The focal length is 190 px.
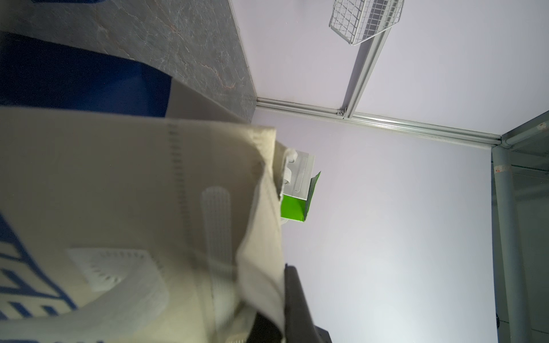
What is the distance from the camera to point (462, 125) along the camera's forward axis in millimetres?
713

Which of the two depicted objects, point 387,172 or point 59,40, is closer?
point 59,40

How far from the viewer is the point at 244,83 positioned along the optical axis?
2.144ft

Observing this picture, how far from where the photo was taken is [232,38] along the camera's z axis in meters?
0.520

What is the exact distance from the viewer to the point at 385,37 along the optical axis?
0.482 meters

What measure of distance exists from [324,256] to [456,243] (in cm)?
45.9

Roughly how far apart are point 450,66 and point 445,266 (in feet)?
1.959

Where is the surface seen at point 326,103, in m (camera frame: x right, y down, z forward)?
(0.202, -0.251, 0.788)

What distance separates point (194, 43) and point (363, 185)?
68.1 cm

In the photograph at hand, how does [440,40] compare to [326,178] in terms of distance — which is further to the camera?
[326,178]

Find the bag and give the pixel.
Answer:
[119,208]

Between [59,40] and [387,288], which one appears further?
[387,288]

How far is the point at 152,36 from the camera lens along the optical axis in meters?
0.292

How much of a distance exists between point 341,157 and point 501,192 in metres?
0.766

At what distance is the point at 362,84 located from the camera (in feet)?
2.071

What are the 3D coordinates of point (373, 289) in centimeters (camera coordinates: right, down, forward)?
(32.8, 38.4, 65.4)

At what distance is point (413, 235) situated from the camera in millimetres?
687

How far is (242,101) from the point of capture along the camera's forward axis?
2.189ft
